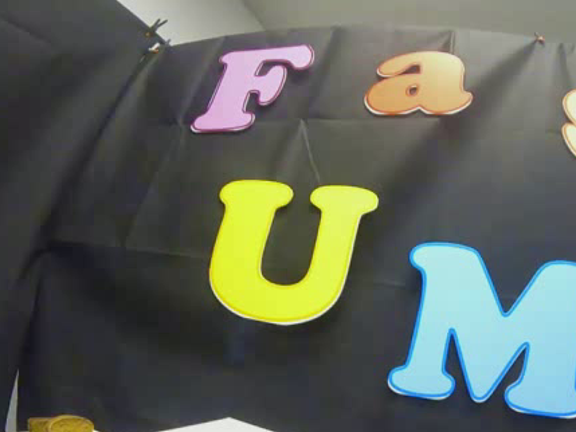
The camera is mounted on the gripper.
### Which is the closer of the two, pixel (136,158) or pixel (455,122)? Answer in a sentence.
It's pixel (455,122).

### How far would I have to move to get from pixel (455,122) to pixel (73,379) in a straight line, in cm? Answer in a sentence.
It's about 108.2 cm.

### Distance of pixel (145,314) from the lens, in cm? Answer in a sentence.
That's 89.2 cm.

